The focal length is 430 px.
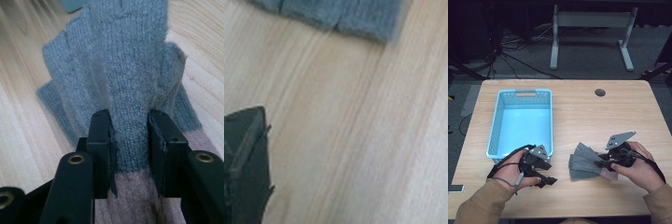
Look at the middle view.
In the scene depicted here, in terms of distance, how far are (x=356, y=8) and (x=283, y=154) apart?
0.070 metres

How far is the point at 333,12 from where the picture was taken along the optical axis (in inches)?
7.10

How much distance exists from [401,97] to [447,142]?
2.6cm

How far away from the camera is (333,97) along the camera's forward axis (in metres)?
0.171

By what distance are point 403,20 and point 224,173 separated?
134 mm

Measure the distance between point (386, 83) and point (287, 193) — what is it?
6.1cm

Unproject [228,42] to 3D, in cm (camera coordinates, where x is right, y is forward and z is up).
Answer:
(-4.2, 17.2, 2.7)

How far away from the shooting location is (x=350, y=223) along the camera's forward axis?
0.507 feet

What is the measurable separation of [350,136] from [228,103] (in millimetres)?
48

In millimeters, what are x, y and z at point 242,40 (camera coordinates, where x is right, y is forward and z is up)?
(-37, 174, 28)

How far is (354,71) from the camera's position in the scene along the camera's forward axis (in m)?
0.177

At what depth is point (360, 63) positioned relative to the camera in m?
0.179

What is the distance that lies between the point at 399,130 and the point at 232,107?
2.59 inches

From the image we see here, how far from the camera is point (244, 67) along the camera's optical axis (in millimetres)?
170

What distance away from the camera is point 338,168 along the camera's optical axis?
6.35 inches

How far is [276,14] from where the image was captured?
181 mm

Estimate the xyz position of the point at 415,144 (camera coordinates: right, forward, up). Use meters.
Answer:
(0.032, 0.170, -0.013)

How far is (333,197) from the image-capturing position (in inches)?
6.17
